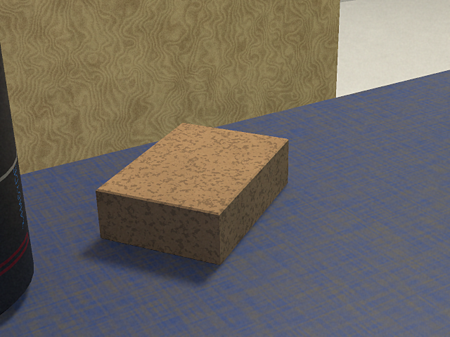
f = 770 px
Input: Check which of the spot at pixel (373,103) and the spot at pixel (170,290) is farther from the camera.
Output: the spot at pixel (373,103)
Input: Camera distance of the box at (194,192)?
Output: 0.373 meters
Input: Which is more close to camera, the spot at pixel (120,306) or the spot at pixel (259,204)?
Output: the spot at pixel (120,306)
